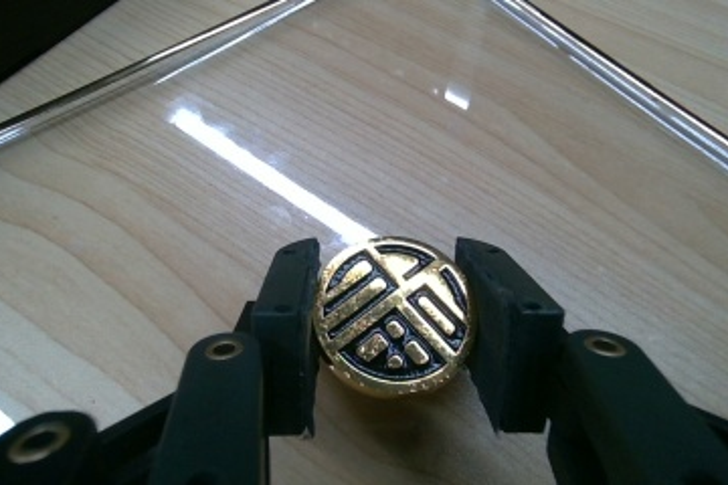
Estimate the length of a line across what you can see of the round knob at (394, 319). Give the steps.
Actual span ~ 2.9 cm
Endpoints: (387, 237), (401, 392)
Span in pixels = sqrt((401 - 387)**2 + (392 - 237)**2) = 156 px
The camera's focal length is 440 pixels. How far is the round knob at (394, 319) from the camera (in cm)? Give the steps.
Depth = focal length * actual span / span in pixels = 440 * 2.9 / 156 = 8.2 cm
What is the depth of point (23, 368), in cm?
10.9
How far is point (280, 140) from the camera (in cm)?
14.3
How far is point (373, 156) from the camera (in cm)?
14.0
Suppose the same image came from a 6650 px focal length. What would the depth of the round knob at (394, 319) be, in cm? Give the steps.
Depth = focal length * actual span / span in pixels = 6650 * 2.9 / 156 = 123.6 cm
